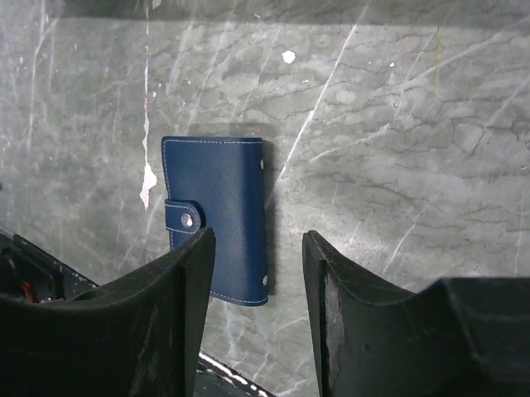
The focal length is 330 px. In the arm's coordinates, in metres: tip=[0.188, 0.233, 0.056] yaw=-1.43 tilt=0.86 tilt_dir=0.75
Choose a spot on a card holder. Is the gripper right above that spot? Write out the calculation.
Card holder: at (214, 173)
Going straight down, the gripper lands at: (310, 211)
Offset right in the picture ~ -0.054 m
Offset up in the picture ~ 0.021 m
Picture right, in the arm's axes = (cos(yaw), sin(yaw)) = (cos(-1.43), sin(-1.43)) = (0.140, -0.990)
Picture up, in the arm's axes = (-sin(yaw), cos(yaw)) = (0.990, 0.140)
Move = offset right * picture right + offset up * picture up = -0.054 * (0.140, -0.990) + 0.021 * (0.990, 0.140) = (0.013, 0.056) m
New position = tip + move = (0.188, 0.233) + (0.013, 0.056) = (0.201, 0.289) m
Distance to move = sqrt(0.013**2 + 0.056**2) = 0.057 m
Lined up (within 0.02 m)? 0.057 >= 0.02, so no
